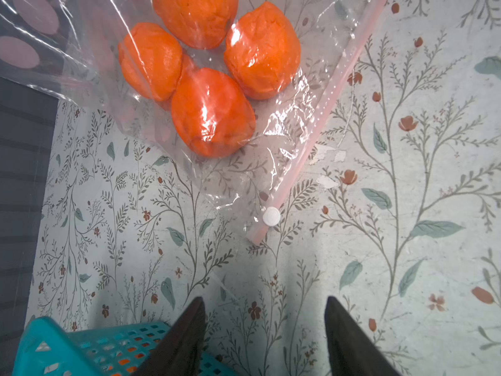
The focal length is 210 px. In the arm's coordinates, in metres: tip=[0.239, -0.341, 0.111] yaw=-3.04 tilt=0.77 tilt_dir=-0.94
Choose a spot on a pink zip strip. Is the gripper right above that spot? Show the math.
Pink zip strip: pixel (320, 107)
Where the gripper would land: (313, 268)
Offset right in the picture ≈ 0.015 m
Offset up in the picture ≈ 0.133 m
Picture right, in the arm's axes = (cos(yaw), sin(yaw)) = (cos(-3.04), sin(-3.04)) = (-0.995, -0.101)
Picture up, in the arm's axes = (-sin(yaw), cos(yaw)) = (0.101, -0.995)
Move = offset right × picture right + offset up × picture up = 0.015 × (-0.995, -0.101) + 0.133 × (0.101, -0.995) = (-0.001, -0.134) m
Goal = tip + move = (0.239, -0.341) + (-0.001, -0.134) = (0.238, -0.475) m
Length of the move = √((-0.001)² + (-0.134)²) = 0.134 m
Lined up (within 0.02 m)? 0.134 ≥ 0.02, so no
